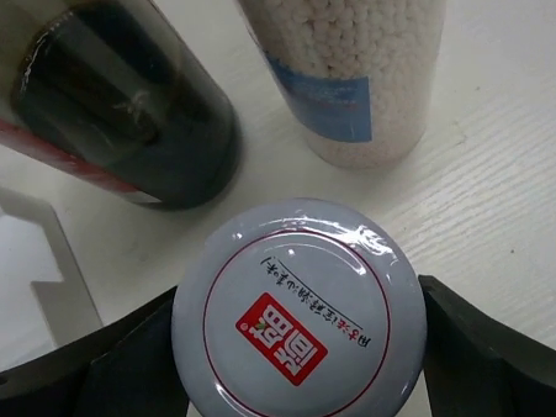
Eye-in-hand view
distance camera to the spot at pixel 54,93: 12.5 cm
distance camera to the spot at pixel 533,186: 19.6 cm
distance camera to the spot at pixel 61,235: 24.1 cm
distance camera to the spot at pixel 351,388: 10.1 cm
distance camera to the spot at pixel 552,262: 18.8 cm
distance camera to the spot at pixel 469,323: 9.8 cm
